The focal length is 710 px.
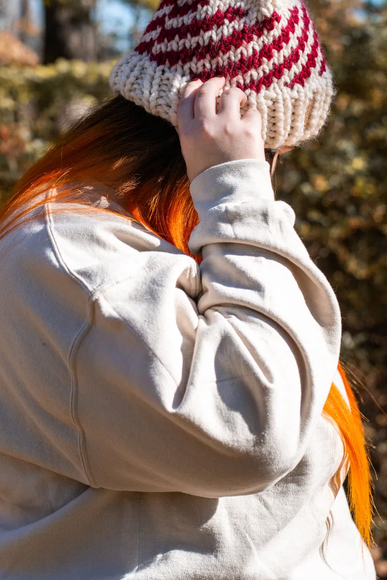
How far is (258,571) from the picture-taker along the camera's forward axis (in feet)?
3.82

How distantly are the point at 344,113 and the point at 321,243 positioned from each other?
0.76 meters

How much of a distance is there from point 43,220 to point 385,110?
10.8ft

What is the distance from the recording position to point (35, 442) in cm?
113

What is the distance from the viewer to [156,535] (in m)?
1.12

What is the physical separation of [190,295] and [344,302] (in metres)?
2.91

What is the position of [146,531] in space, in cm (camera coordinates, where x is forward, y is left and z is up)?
(112, 7, -38)

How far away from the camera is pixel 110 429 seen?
3.37ft

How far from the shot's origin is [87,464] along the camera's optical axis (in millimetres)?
1072

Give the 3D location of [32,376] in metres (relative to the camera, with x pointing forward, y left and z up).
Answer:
(1.08, 0.25, -0.13)

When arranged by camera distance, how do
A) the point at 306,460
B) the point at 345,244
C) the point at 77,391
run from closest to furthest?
the point at 77,391 < the point at 306,460 < the point at 345,244

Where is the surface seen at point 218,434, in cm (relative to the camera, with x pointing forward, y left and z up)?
(99, -3, -20)

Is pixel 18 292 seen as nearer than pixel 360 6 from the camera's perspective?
Yes

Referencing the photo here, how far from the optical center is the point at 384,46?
4073 millimetres

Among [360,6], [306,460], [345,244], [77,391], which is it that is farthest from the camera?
[360,6]

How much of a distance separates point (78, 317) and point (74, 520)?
0.34 meters

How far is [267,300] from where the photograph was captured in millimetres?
1042

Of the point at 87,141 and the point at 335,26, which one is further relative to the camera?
the point at 335,26

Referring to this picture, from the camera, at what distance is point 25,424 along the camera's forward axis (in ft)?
3.74

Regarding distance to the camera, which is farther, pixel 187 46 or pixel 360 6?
pixel 360 6

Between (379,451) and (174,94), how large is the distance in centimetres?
341

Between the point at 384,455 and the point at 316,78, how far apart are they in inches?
130

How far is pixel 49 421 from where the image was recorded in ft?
3.56
